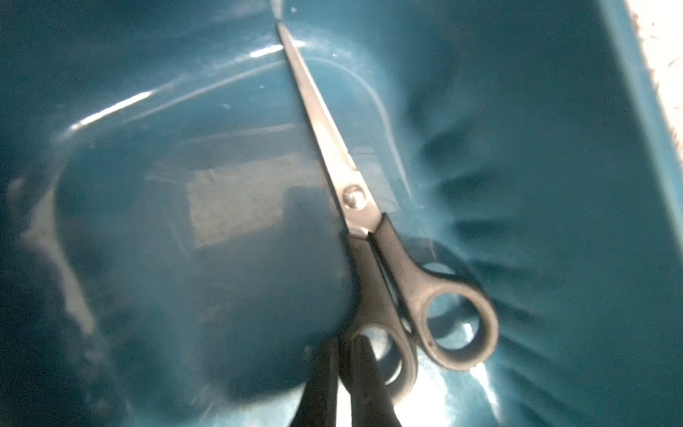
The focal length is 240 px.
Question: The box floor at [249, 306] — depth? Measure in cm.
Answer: 9.1cm.

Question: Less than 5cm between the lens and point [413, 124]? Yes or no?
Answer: No.

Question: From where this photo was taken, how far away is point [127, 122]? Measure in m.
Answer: 0.082m.

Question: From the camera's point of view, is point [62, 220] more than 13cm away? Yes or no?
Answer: No.

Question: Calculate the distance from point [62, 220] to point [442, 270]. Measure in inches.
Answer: 5.3in.

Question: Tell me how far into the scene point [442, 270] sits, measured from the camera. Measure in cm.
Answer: 9.4cm.

